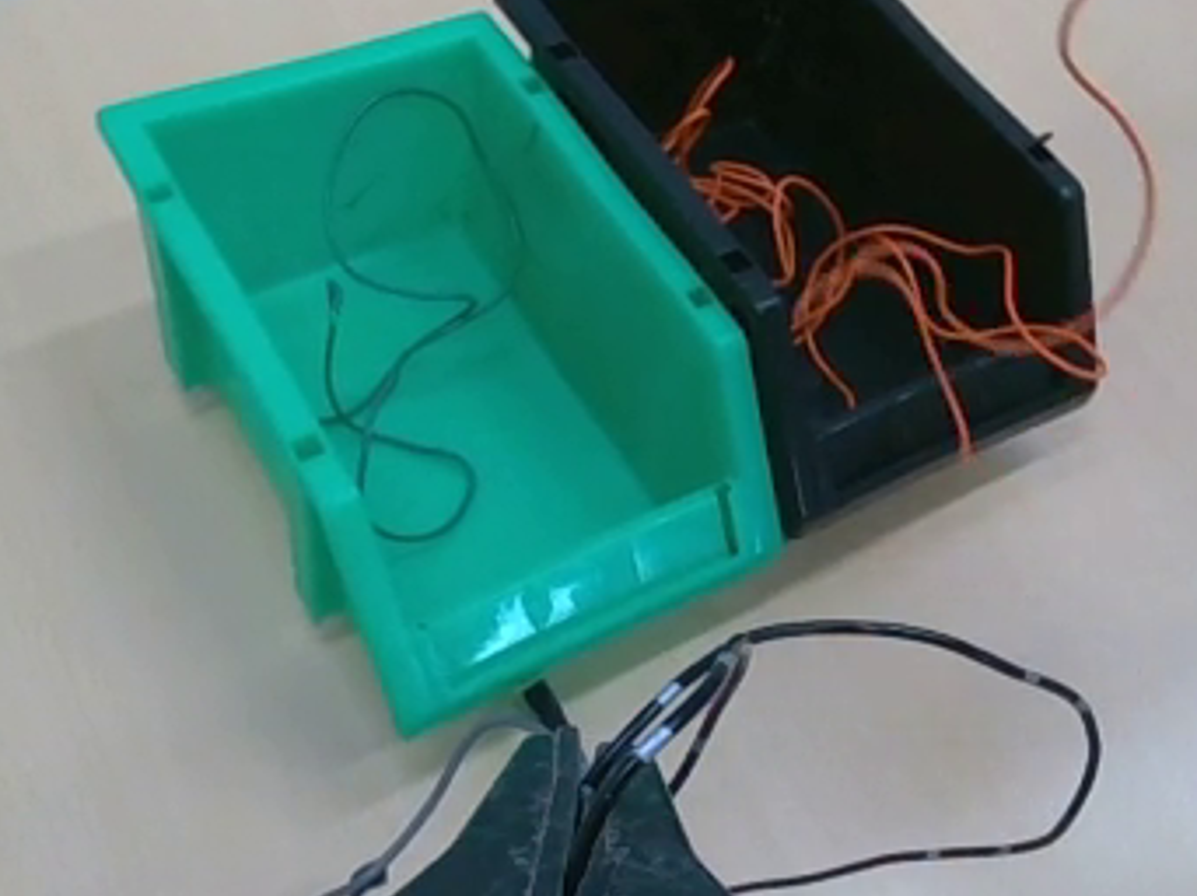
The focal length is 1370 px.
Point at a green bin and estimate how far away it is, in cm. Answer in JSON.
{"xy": [488, 393], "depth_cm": 42.8}
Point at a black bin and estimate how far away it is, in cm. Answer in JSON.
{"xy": [848, 96], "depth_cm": 45.2}
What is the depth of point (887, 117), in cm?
44.0
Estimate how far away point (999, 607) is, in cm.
41.4
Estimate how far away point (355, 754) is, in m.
0.37
